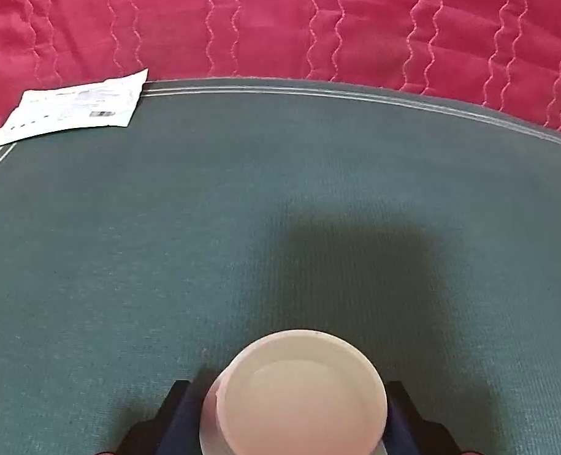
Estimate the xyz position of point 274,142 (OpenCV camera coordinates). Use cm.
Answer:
(-0.4, -5.9, 25.5)

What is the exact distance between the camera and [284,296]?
15.5 cm

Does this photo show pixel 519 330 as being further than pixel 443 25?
No

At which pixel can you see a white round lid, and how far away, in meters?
(305, 411), 0.094 meters

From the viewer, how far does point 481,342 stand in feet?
0.46

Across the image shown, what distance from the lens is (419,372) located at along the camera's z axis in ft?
0.42

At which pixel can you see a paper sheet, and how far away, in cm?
(75, 108), 28.9 cm

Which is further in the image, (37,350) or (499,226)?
(499,226)

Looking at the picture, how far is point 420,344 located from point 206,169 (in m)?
0.15

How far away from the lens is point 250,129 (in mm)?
268

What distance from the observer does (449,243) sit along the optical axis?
0.19m

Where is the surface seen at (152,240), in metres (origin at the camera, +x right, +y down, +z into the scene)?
(-0.062, 0.005, 0.176)

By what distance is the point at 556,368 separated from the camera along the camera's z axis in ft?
0.43

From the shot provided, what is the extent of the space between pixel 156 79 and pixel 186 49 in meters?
0.04

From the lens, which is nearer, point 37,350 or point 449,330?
point 37,350

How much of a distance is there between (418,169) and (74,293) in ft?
0.72

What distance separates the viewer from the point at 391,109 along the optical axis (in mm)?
322

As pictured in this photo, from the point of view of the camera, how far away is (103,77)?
1.145 feet

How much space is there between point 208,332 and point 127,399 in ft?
0.13

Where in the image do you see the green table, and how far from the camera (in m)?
[228,239], 0.179 m
